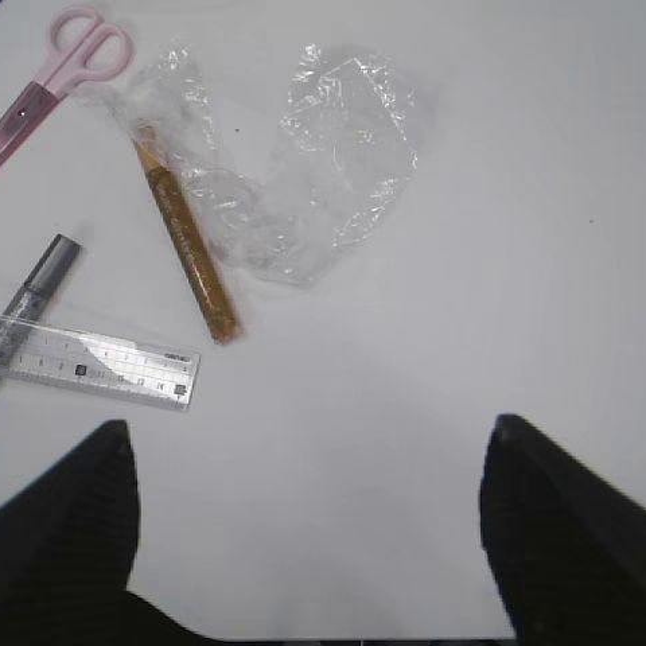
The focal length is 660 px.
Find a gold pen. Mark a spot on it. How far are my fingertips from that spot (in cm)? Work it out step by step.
Where the fingertips would meet: at (306, 436), depth: about 12.1 cm
Gold pen: at (216, 303), depth: about 32.6 cm
Ahead = object depth - fingertip depth = 32.6 - 12.1 = 20.5 cm
Right of the fingertips: about -4.7 cm
Down from the fingertips: about -2.3 cm
Total distance = sqrt(ahead^2 + right^2 + down^2) = sqrt(20.5^2 + (-4.7)^2 + (-2.3)^2) = 21.2 cm
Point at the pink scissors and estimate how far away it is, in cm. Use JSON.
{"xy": [65, 67], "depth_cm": 37.4}
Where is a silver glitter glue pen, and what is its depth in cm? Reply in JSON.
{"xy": [6, 337], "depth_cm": 33.4}
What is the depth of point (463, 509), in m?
0.305
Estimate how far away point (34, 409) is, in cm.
33.8
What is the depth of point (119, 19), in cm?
38.2
